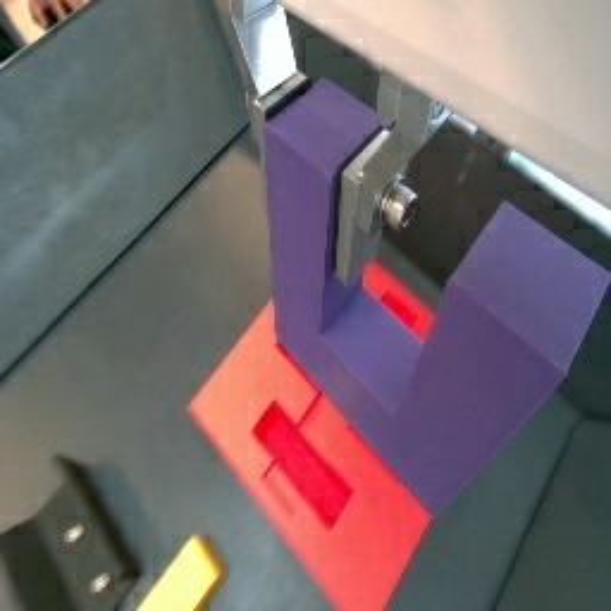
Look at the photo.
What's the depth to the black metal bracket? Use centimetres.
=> ~38 cm
